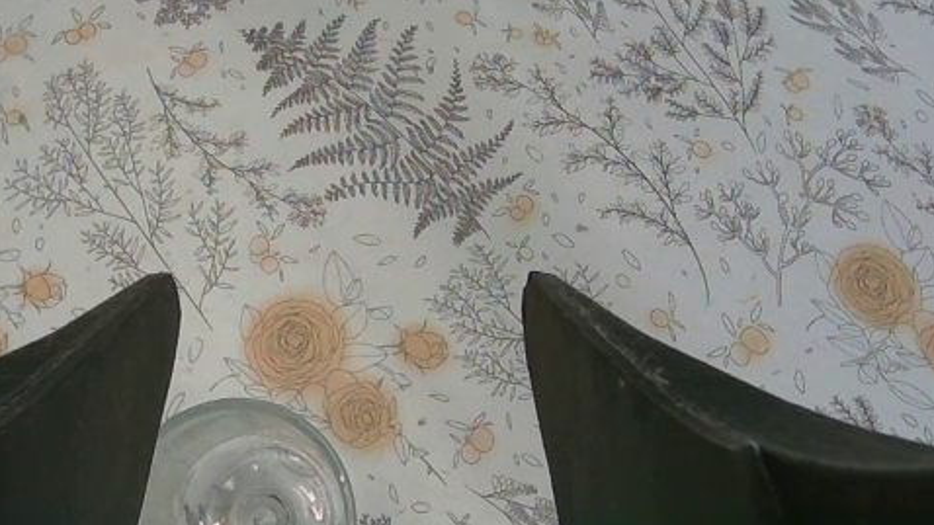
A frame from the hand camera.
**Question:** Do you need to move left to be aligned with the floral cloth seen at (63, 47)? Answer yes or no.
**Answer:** Yes

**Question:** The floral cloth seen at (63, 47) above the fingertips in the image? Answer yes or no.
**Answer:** Yes.

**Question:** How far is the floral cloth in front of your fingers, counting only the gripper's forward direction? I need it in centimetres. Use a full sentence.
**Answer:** Counting only the direction the gripper points, the floral cloth is ahead of the jaw tips by 22.7cm.

